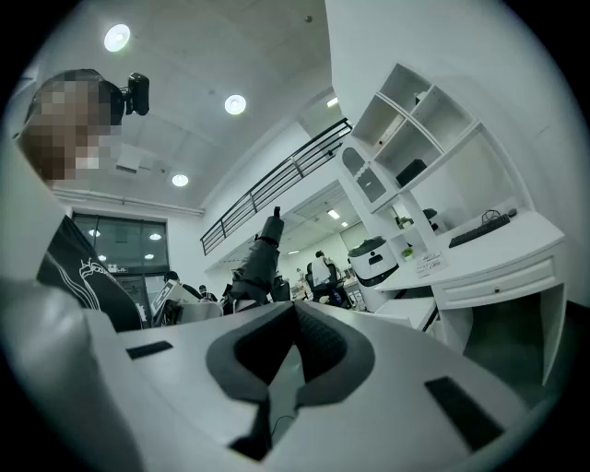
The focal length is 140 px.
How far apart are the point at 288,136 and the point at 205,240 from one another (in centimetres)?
453.6

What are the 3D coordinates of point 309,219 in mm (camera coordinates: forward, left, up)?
(4225, -446, 443)

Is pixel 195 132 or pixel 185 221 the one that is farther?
pixel 185 221

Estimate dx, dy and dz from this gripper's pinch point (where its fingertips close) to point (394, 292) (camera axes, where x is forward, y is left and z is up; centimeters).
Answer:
(71.1, -70.6, -35.9)

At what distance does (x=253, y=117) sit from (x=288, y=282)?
4067mm

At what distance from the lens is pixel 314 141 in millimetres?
2904

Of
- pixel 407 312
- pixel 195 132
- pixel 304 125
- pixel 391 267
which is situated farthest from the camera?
pixel 304 125

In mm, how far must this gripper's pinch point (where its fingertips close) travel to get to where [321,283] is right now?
2011

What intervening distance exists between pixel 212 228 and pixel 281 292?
12.064 ft

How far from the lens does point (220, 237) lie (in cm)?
422.0

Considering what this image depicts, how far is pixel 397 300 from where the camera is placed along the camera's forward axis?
2.324 ft

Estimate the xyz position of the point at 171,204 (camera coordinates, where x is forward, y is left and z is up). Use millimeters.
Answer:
(4308, 4758, 1169)

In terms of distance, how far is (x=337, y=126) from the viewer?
107.31 inches

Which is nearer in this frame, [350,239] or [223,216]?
[223,216]

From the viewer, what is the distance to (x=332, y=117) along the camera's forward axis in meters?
3.402

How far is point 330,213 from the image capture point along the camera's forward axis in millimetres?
4035

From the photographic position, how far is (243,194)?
3856mm

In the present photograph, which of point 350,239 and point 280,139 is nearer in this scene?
point 280,139

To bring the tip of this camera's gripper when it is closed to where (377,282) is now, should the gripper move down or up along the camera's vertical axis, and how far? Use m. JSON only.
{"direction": "down", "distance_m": 0.494}

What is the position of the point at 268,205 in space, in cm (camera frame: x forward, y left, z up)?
(322.4, 61.5, 69.2)

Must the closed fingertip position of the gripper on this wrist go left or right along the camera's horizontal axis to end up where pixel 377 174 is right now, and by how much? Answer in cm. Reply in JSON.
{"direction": "right", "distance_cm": 62.5}

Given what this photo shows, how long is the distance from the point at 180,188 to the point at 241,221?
2764mm

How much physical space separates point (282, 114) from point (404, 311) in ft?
14.879

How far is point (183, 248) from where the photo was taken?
4198 mm

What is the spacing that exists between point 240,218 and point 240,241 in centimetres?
74.6

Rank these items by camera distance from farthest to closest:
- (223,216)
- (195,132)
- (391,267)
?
(223,216)
(195,132)
(391,267)

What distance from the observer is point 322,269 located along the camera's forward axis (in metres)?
2.038
